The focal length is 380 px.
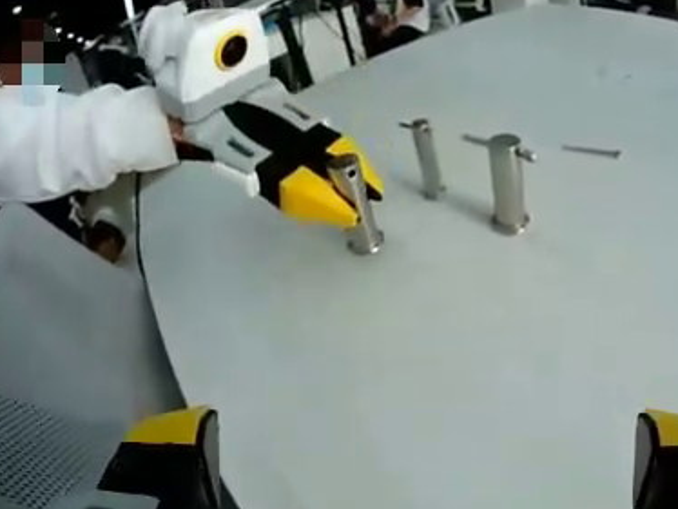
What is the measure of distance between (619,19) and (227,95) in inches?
35.92

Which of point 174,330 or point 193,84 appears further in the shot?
point 174,330

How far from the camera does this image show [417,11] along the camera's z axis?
1.978 m

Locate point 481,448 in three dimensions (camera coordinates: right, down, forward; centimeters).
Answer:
(5.9, 8.6, 14.5)

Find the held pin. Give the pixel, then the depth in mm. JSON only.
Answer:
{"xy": [363, 212], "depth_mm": 234}

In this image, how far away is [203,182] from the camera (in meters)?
0.482

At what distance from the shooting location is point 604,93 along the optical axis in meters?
0.338

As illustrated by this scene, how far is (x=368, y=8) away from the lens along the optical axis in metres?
2.063

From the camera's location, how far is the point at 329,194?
0.219 metres

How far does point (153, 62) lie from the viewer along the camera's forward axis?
21.0 centimetres

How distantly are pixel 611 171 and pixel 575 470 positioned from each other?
0.232 metres

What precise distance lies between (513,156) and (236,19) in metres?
0.191

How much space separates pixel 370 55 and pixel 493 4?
4.857ft

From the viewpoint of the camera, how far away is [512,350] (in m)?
0.175

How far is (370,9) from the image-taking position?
6.761ft

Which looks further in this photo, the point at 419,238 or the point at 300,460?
the point at 419,238

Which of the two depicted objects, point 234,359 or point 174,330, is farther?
point 174,330

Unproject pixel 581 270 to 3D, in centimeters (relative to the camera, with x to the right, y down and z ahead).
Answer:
(13.9, 1.0, 19.1)
